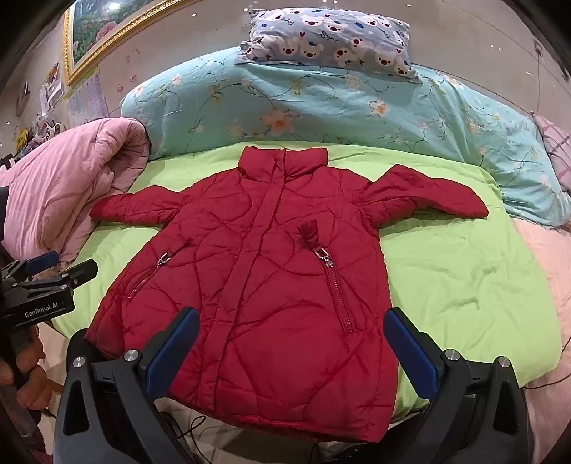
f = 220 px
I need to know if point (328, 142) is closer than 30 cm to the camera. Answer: No
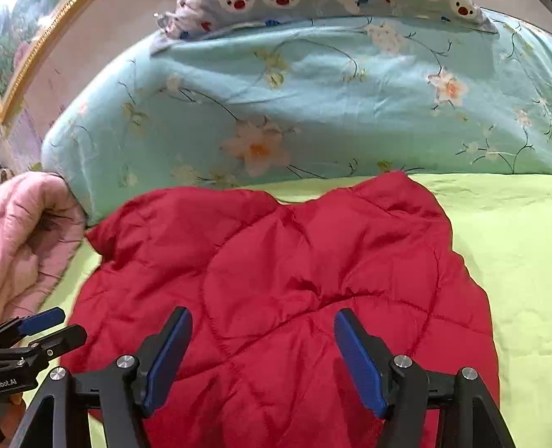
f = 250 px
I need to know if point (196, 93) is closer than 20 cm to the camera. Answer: No
